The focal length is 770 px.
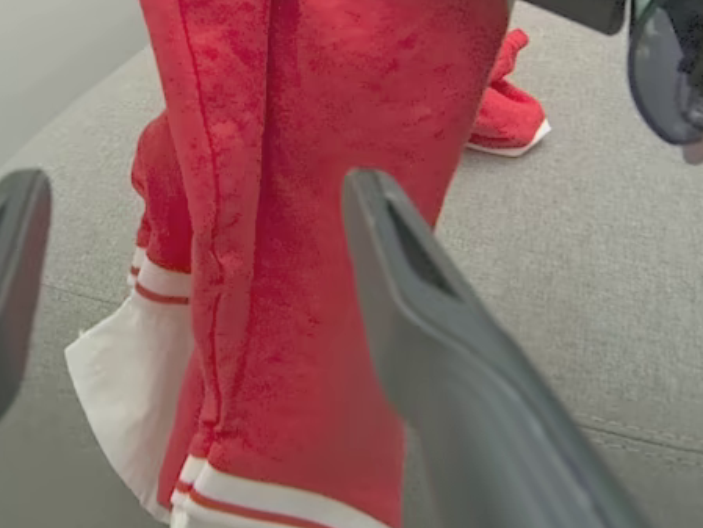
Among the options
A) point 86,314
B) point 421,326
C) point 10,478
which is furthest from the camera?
point 10,478

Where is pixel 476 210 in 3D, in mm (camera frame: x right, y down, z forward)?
(65, -29, 420)

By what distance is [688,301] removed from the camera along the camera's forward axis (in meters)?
0.379

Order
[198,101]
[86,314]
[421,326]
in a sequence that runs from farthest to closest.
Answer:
[86,314], [198,101], [421,326]

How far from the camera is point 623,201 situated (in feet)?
1.399

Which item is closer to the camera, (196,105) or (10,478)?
(196,105)

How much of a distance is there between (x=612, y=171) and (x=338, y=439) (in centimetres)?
26.1

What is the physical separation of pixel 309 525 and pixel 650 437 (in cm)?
15.4

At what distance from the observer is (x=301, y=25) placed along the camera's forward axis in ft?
0.642

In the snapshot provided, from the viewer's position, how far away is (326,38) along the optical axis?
195 mm

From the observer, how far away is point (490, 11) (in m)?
0.194

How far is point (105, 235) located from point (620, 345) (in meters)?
0.262

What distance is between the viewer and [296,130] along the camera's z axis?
0.696 feet

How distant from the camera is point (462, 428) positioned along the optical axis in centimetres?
7.7

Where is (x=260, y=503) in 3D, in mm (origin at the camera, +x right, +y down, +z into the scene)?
(-31, 78, 267)

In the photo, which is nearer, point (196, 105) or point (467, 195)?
point (196, 105)

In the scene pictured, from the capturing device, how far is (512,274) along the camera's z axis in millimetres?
389

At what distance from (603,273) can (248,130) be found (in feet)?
0.781

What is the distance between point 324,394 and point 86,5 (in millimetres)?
893

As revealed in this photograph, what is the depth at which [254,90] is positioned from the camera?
0.655 ft

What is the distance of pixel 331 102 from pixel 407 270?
0.123 meters

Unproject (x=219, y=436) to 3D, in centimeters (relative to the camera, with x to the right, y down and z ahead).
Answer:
(-4.3, 5.6, 25.9)
